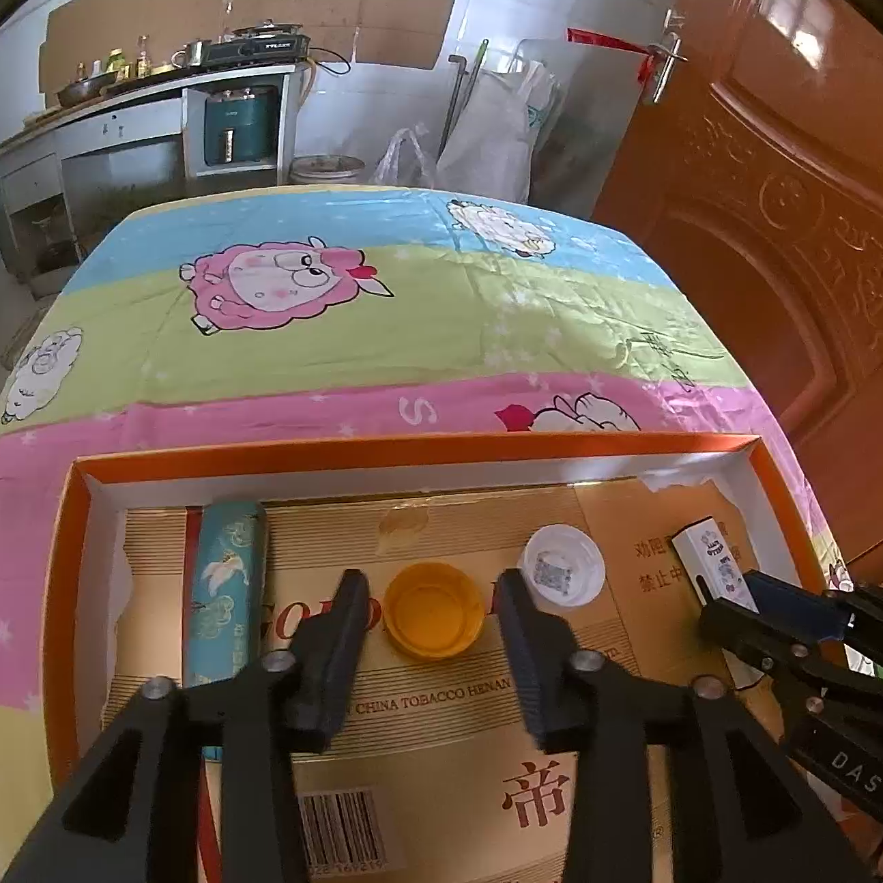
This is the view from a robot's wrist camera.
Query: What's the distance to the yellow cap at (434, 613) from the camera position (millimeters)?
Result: around 122 millimeters
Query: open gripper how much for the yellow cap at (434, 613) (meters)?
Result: around 0.030 meters
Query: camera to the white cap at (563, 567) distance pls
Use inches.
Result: around 5.3 inches
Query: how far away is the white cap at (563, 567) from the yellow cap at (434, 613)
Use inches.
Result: around 1.8 inches
